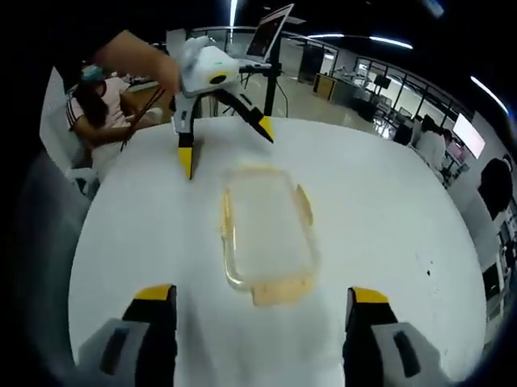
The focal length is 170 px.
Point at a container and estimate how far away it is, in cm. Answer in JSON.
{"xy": [266, 234], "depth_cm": 20.2}
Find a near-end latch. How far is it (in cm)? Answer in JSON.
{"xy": [279, 292], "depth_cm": 15.9}
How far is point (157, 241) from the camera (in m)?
0.177
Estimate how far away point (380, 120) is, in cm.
336.3
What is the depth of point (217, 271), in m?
0.167
